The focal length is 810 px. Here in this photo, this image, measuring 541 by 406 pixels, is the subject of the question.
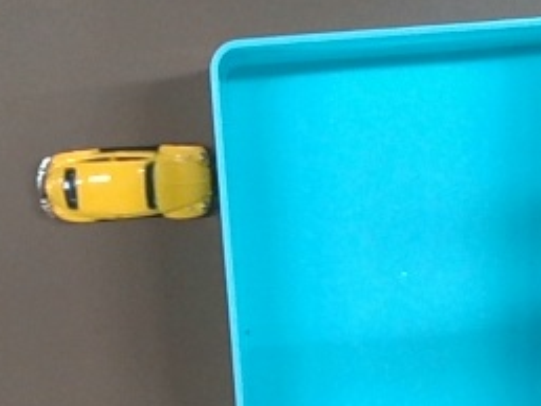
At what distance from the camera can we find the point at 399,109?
53.8cm

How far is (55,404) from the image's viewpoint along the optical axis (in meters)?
0.55

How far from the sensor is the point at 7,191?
52.6cm

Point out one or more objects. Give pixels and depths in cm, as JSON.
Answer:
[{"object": "bin", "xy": [439, 294], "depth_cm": 55.6}]

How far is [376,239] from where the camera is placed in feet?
1.80

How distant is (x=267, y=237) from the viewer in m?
0.54

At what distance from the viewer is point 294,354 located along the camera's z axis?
55.4 centimetres

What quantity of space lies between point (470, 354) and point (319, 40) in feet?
0.84

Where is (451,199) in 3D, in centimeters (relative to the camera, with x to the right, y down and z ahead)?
(12.0, -0.1, 54.8)

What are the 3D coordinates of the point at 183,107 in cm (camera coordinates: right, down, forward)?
(-5.7, -6.1, 52.9)

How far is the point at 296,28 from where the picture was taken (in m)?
0.53

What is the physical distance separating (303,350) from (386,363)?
5.9 cm

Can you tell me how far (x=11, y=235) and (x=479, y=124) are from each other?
0.32 m

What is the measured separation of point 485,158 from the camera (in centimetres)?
54.6
